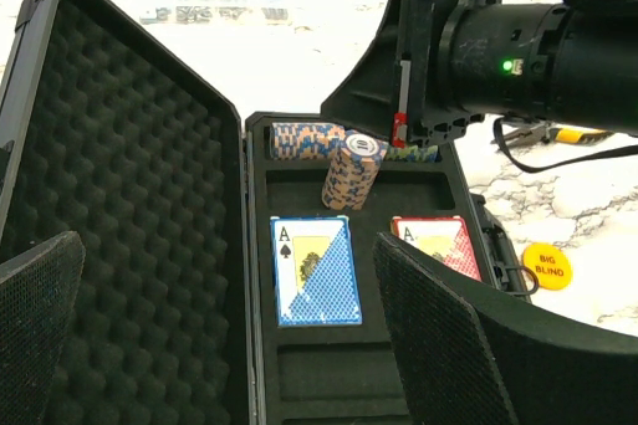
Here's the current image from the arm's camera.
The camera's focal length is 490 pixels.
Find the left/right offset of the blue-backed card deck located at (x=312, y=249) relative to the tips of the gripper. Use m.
right: 0.06 meters
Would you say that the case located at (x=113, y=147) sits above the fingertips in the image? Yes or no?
yes
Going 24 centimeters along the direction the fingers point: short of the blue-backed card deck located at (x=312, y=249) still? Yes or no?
no
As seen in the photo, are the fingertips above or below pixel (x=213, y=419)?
above
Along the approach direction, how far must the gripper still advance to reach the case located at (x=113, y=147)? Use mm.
160 millimeters
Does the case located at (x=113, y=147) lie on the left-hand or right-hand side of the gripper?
left
